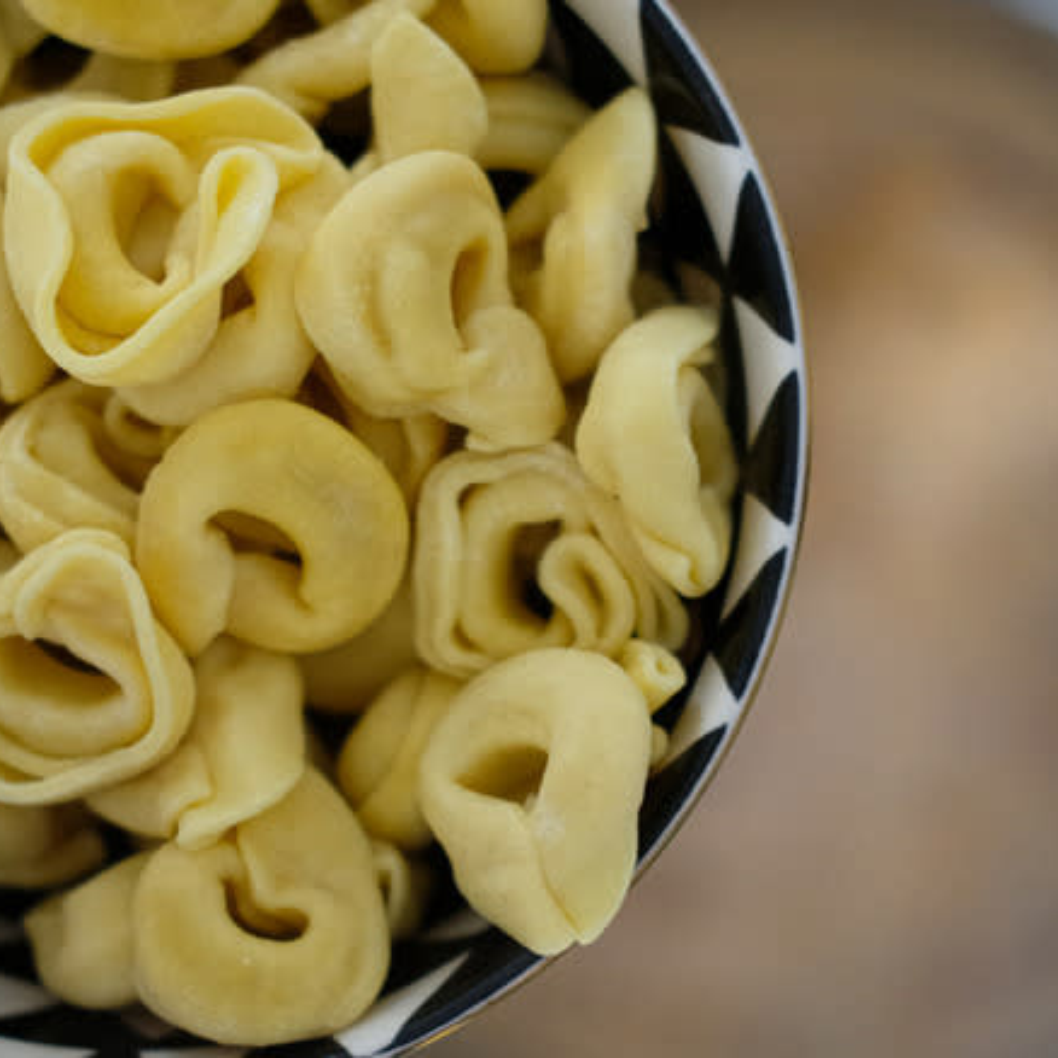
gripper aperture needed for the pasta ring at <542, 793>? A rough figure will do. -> 2 cm.
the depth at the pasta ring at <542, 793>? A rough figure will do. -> 21 cm.
